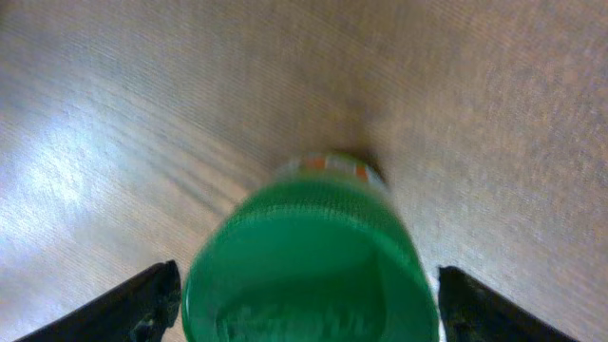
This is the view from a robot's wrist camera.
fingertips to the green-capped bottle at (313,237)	1.1 in
